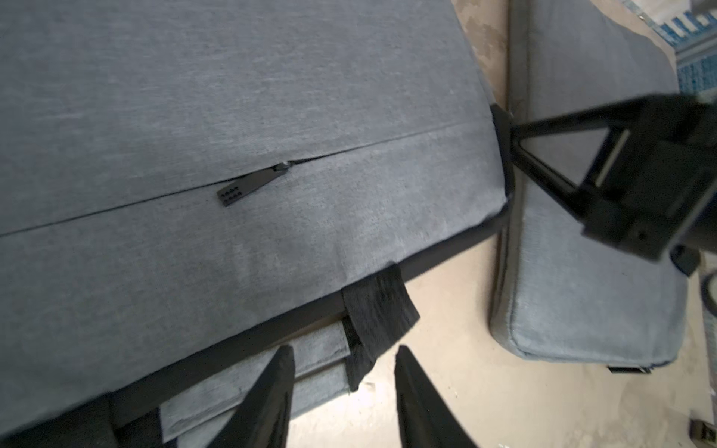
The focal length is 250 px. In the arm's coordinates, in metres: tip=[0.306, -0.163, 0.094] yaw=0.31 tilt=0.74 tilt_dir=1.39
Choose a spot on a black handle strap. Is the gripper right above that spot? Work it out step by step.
Black handle strap: at (378, 310)
Going straight down, the gripper lands at: (313, 328)
Offset right in the image: about 0.037 m
Offset up in the image: about 0.008 m
Image right, in the arm's axes = (cos(yaw), sin(yaw)) = (cos(0.31), sin(0.31)) = (0.952, 0.305)
Image up, in the arm's axes = (-sin(yaw), cos(yaw)) = (-0.305, 0.952)
Move = offset right * image right + offset up * image up = 0.037 * (0.952, 0.305) + 0.008 * (-0.305, 0.952) = (0.033, 0.019) m
New position = tip + move = (0.306, -0.163) + (0.033, 0.019) = (0.339, -0.144) m
Distance to move = sqrt(0.033^2 + 0.019^2) = 0.038 m
Lined up (within 0.02 m)? 0.038 >= 0.02, so no
